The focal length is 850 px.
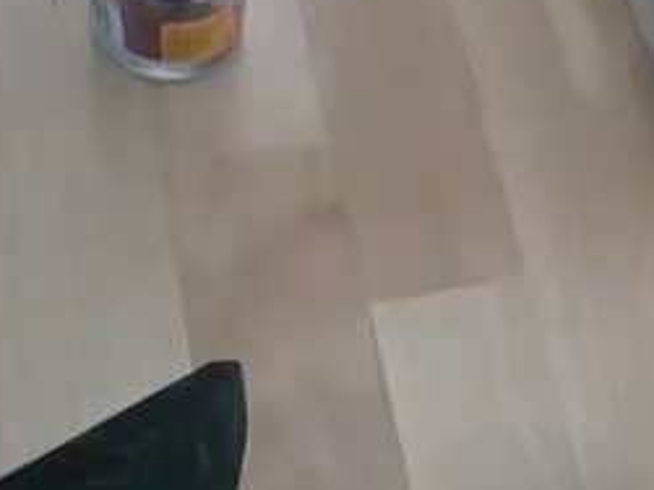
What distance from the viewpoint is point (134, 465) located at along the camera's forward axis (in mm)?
78

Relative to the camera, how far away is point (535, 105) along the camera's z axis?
25.9cm

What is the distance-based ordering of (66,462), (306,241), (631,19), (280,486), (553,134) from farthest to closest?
(631,19) > (553,134) > (306,241) > (280,486) > (66,462)

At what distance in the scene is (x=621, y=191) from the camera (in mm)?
252

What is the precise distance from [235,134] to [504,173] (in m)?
0.08

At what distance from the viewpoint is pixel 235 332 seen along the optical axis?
221 millimetres

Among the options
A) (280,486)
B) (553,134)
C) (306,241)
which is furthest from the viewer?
(553,134)

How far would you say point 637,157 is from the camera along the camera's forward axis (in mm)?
257

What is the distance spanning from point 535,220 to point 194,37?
0.355ft

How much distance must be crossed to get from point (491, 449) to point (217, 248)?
90 millimetres

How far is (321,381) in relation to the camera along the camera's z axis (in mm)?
219

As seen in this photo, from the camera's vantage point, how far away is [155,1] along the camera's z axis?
20.9 centimetres

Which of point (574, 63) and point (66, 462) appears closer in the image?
point (66, 462)

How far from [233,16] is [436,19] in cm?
6.9

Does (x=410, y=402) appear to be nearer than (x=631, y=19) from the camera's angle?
Yes

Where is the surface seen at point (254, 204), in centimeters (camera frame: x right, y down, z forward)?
(-1.9, -1.1, 23.4)

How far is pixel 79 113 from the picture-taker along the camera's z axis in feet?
0.78

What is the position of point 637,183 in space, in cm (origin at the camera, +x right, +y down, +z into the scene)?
(9.7, -1.9, 25.4)

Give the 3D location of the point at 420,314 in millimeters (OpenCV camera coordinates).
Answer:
(26, 19, 229)

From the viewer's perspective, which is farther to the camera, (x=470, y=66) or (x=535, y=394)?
(x=470, y=66)

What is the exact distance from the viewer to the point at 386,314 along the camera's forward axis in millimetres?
228

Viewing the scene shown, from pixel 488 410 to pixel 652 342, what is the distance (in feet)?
0.18
